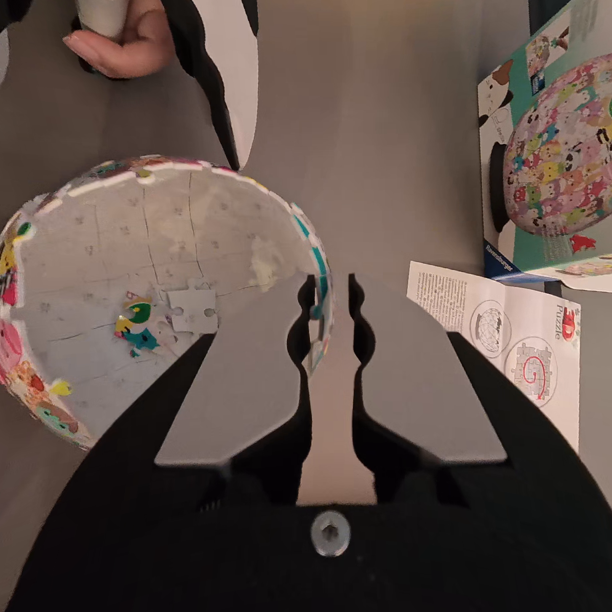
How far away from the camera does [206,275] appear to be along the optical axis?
0.140 metres

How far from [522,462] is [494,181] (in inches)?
11.59

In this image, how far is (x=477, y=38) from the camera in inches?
12.40

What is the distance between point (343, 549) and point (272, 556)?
0.40 inches

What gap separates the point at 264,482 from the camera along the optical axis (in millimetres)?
75

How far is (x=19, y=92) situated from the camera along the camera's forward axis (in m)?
0.210

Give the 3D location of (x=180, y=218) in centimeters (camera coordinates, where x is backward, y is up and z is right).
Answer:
(-12.8, 3.2, -4.5)

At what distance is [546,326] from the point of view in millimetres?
306

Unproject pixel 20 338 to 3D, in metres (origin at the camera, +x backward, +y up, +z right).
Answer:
(-0.100, -0.008, -0.077)

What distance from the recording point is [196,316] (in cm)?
13.8

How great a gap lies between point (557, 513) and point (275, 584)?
0.151 ft

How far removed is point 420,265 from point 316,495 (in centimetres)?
19.2

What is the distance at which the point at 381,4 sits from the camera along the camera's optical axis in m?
0.286

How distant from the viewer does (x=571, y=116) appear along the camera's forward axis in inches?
8.68

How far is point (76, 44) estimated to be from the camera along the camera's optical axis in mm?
173

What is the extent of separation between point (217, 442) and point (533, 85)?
1.109 ft

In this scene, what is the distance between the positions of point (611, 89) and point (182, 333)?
0.953 ft

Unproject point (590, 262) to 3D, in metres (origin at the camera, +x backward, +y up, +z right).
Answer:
(-0.214, 0.030, 0.196)
